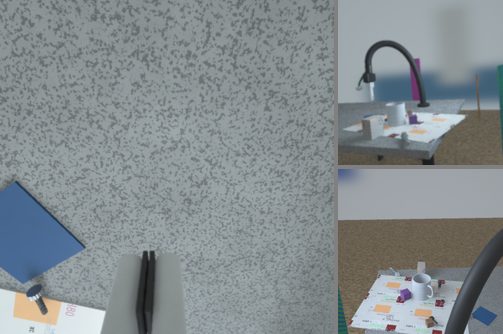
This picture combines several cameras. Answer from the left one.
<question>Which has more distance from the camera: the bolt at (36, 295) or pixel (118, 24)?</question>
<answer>The bolt at (36, 295).</answer>
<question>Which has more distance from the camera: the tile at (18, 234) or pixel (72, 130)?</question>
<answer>The tile at (18, 234).</answer>
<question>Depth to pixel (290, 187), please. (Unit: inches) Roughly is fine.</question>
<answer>Around 7 in.</answer>
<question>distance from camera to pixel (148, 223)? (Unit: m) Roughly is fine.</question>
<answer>Around 0.19 m.</answer>
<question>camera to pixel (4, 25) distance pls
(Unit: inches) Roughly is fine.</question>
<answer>Around 5 in.</answer>
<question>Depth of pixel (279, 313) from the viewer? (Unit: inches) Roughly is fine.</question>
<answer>Around 9 in.</answer>
